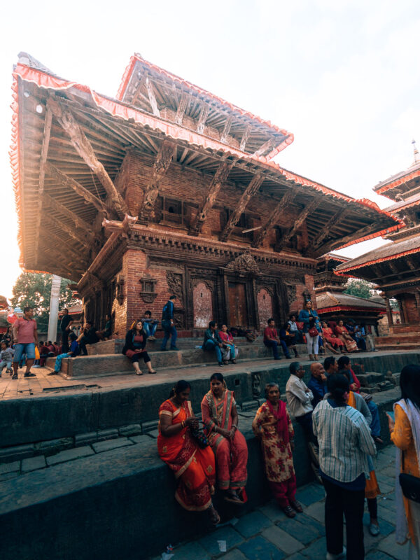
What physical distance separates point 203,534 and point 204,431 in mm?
899

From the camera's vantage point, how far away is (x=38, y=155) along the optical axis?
7.82m

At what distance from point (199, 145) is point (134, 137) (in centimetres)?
214

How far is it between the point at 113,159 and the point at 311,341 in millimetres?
9007

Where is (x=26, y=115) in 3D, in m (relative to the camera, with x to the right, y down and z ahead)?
(-4.28, -3.83, 6.56)

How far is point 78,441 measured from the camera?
3.53 metres

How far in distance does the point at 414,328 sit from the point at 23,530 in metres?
17.2

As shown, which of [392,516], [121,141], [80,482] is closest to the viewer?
[80,482]

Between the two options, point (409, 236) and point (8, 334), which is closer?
point (8, 334)

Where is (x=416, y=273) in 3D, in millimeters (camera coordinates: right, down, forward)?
(10897, -350, 14789)

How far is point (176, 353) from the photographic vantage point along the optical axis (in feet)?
23.8

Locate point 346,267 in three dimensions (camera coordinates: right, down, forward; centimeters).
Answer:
(811, -77, 1664)

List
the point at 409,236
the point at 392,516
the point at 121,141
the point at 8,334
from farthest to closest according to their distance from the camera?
the point at 409,236
the point at 8,334
the point at 121,141
the point at 392,516

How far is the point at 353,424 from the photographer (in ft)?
8.39

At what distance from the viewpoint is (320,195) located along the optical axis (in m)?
10.8

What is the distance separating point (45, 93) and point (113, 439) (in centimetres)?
708

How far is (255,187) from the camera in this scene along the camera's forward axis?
9.98 metres

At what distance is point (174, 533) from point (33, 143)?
28.8 feet

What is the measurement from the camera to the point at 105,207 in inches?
364

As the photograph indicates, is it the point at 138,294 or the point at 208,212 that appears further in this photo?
the point at 208,212

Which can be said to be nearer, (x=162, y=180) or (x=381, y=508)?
(x=381, y=508)

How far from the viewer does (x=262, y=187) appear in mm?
11945

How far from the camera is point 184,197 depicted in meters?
10.5
